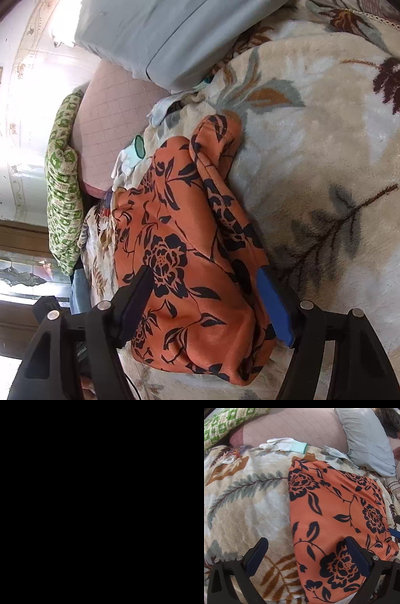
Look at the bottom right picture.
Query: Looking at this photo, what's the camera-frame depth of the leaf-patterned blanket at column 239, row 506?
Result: Approximately 6.3 in.
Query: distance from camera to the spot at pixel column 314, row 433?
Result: Approximately 11.3 in.
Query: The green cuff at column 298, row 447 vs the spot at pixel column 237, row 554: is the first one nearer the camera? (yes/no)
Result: no
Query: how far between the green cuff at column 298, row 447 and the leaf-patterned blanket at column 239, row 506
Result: The distance is about 10.8 in.
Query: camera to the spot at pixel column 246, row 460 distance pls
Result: Around 9.0 in.
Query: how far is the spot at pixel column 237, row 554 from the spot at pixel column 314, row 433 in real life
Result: 17.4 in or so.
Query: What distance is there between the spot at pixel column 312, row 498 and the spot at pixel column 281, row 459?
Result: I get 7.8 in.
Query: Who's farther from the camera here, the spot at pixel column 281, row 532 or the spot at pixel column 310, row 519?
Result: The farther one is the spot at pixel column 281, row 532.
